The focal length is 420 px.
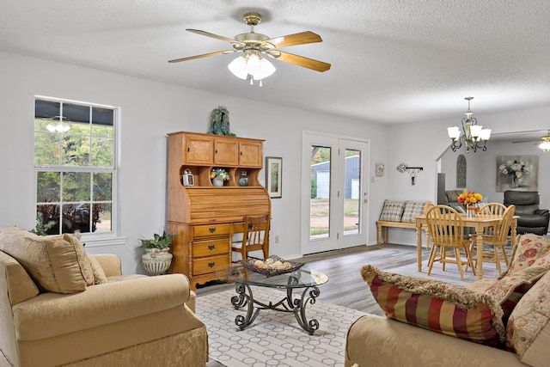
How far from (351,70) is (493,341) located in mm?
3428

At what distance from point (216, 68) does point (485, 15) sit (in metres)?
2.54

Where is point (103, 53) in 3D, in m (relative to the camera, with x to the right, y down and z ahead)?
(-1.61, -1.22, 3.94)

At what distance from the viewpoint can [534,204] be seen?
9617 millimetres

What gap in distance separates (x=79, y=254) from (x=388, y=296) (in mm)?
1651

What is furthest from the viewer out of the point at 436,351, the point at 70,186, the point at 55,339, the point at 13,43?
the point at 70,186

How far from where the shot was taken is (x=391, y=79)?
190 inches

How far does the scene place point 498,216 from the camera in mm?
5875

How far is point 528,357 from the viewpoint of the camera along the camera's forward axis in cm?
134

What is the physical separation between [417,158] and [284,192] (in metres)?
3.10

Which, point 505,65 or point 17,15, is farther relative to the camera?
point 505,65

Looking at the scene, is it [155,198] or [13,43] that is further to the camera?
[155,198]

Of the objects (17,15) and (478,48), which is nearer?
(17,15)

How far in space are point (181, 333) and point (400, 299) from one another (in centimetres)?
147

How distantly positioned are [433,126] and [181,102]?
485 cm

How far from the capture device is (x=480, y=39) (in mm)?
3492

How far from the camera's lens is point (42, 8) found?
9.57 feet

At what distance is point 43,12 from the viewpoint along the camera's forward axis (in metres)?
2.99

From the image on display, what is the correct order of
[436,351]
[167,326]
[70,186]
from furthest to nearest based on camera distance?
[70,186] > [167,326] > [436,351]

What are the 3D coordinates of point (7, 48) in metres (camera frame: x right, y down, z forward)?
(-2.43, -1.23, 3.82)

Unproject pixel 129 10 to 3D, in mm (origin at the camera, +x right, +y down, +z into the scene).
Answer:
(-1023, -1213, 2955)

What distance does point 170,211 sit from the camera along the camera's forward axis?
5.00m

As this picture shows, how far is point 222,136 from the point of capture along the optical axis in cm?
515
